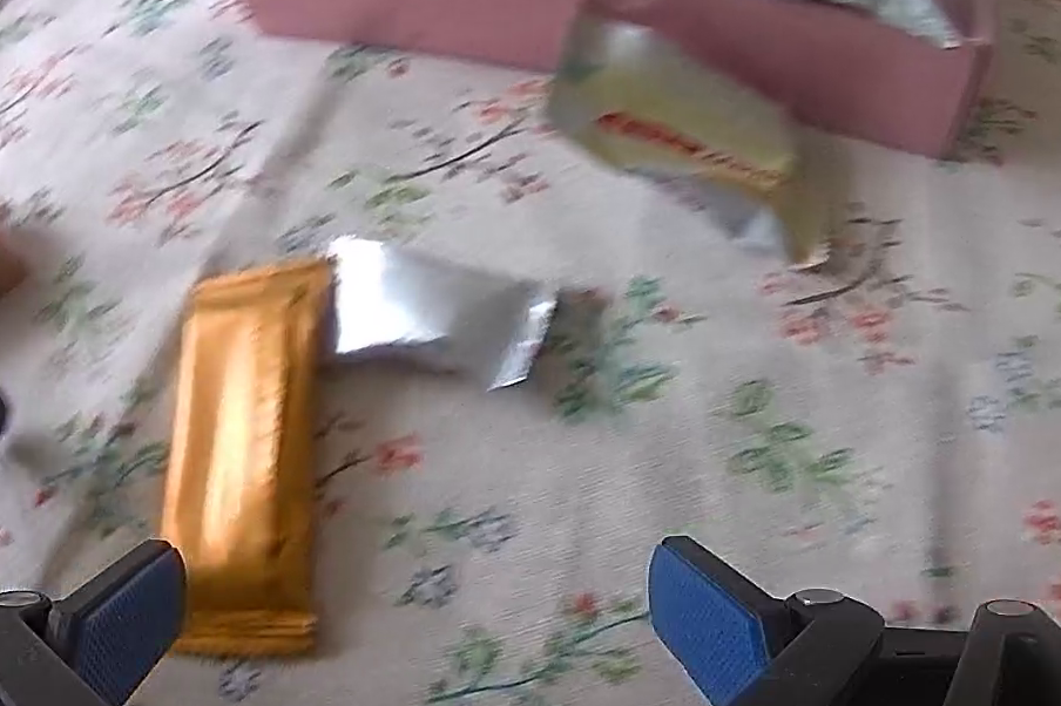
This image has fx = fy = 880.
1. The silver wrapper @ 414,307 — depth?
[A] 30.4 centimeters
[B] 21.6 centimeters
B
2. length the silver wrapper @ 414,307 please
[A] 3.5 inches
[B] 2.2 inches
B
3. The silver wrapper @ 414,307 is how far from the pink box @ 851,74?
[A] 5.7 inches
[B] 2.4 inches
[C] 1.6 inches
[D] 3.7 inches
A
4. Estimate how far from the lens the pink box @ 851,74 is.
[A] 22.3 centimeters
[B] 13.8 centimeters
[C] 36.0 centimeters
A
